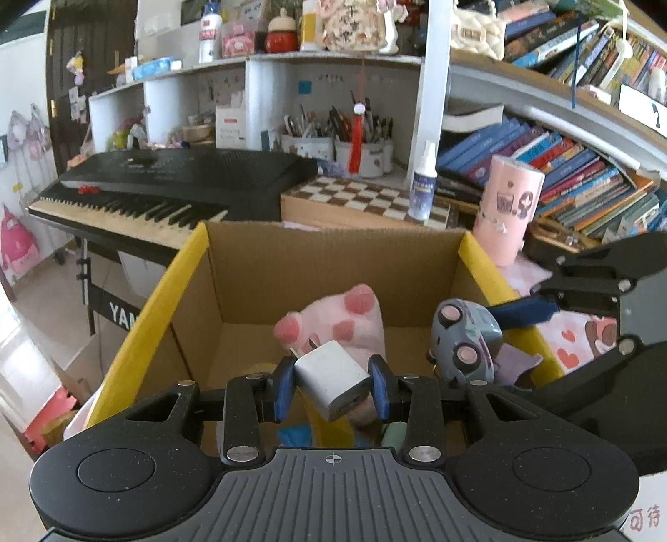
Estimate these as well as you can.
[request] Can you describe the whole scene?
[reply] A gripper holds a small white charger-like block above an open cardboard box with yellow edges, which has a pink plush toy and a small toy car in it. Behind the box are an electronic keyboard, a checkered board and white shelves with cups of pens. Rows of books fill the shelves on the right, with a pink cylindrical container in front of them.
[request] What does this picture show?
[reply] A gripper is holding a small white block over an open box of toys in a cluttered room with a keyboard and bookshelves.
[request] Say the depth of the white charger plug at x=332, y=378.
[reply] In camera coordinates, the white charger plug at x=332, y=378 has a depth of 13.6 cm.
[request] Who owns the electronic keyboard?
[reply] The photo can't tell me that.
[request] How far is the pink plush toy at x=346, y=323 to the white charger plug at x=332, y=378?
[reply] The pink plush toy at x=346, y=323 and the white charger plug at x=332, y=378 are 8.8 cm apart.
